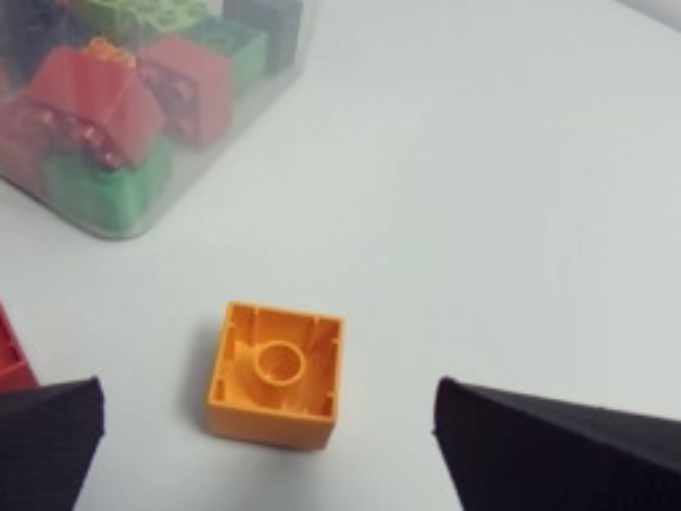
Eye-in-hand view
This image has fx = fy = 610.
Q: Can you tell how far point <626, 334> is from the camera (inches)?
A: The depth is 8.1 inches.
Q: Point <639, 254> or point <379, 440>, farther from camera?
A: Point <639, 254> lies farther out.
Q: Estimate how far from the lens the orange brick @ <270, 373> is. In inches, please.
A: Estimated at 6.3 inches.
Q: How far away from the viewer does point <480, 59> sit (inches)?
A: 12.3 inches, roughly.
